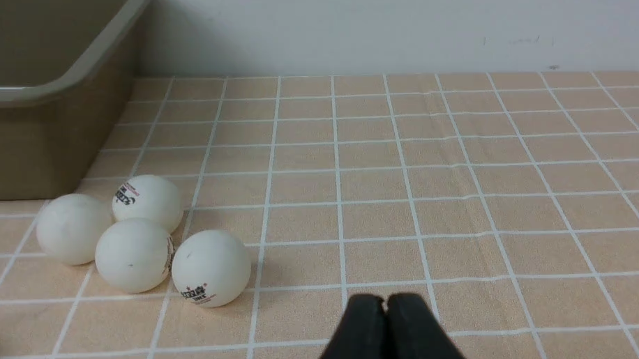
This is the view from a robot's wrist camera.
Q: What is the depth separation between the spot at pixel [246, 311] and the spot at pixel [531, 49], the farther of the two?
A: approximately 0.229 m
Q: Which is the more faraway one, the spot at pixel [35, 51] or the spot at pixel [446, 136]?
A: the spot at pixel [35, 51]
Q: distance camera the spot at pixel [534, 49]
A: approximately 0.570 m
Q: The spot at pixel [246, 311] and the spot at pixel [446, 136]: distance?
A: approximately 0.225 m
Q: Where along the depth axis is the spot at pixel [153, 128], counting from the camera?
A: approximately 0.513 m
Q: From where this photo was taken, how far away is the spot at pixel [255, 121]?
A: approximately 0.517 m
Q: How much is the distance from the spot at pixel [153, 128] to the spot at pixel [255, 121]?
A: approximately 0.080 m
